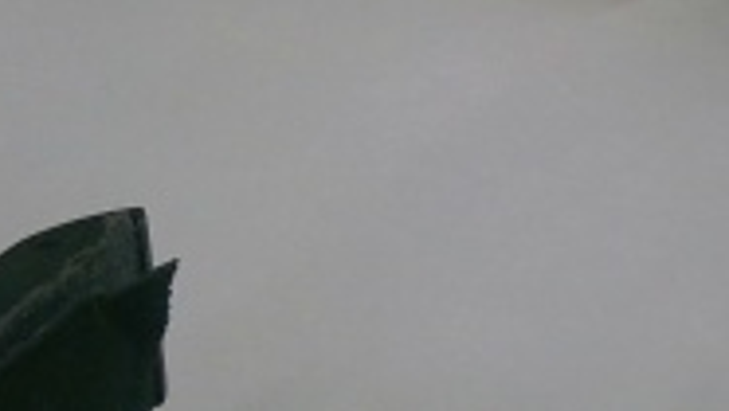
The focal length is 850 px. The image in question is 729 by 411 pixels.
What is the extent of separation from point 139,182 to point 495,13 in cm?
17.3

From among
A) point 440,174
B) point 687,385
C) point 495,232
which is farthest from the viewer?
point 440,174

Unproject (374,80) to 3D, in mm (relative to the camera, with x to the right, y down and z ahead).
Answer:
(5, -47, 321)

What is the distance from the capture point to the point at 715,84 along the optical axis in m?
0.325

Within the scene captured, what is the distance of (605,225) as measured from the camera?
0.259m

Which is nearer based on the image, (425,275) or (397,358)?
(397,358)

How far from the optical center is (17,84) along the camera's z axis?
310 mm

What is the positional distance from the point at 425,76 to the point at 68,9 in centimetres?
14.4

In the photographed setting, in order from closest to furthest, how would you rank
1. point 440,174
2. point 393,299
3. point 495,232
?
1. point 393,299
2. point 495,232
3. point 440,174

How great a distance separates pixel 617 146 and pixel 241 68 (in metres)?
0.141

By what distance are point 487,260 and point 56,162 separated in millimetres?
136

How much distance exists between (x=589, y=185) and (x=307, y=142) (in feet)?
0.311

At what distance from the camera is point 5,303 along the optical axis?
0.071 metres

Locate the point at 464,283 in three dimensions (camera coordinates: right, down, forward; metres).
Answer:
(0.029, 0.022, 0.239)

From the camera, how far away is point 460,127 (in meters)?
0.298

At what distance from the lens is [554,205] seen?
26.6 cm

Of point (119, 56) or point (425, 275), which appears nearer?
point (425, 275)

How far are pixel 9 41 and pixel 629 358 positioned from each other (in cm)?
24.9

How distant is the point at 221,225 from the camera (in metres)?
0.257

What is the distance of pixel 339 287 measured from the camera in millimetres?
238

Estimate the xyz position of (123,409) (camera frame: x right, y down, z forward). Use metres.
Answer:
(-0.022, 0.019, 0.082)

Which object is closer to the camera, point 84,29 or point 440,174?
point 440,174

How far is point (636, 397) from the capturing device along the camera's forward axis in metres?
0.209
